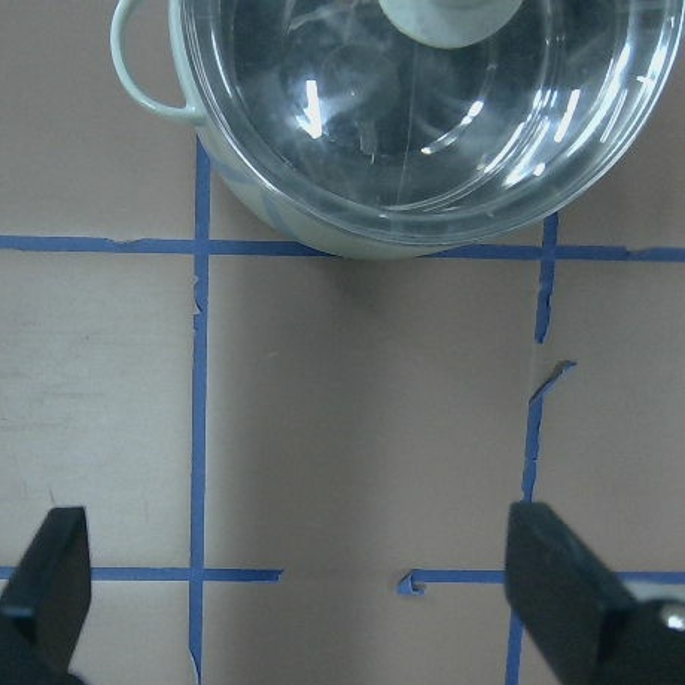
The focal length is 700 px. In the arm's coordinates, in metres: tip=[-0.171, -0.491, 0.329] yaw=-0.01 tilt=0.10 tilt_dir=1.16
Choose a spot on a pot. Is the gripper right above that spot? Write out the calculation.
Pot: at (380, 127)
Spot straight below the gripper: (255, 356)
Offset right in the picture ≈ 0.078 m
Offset up in the picture ≈ 0.147 m
Picture right, in the arm's axes = (cos(yaw), sin(yaw)) = (cos(-0.01), sin(-0.01)) = (1.000, -0.010)
Picture up, in the arm's axes = (-sin(yaw), cos(yaw)) = (0.010, 1.000)
Move = offset right × picture right + offset up × picture up = 0.078 × (1.000, -0.010) + 0.147 × (0.010, 1.000) = (0.079, 0.146) m
New position = tip + move = (-0.171, -0.491) + (0.079, 0.146) = (-0.092, -0.345) m
Distance to move = √(0.079² + 0.146²) = 0.166 m
Lined up (within 0.02 m)? 0.166 ≥ 0.02, so no
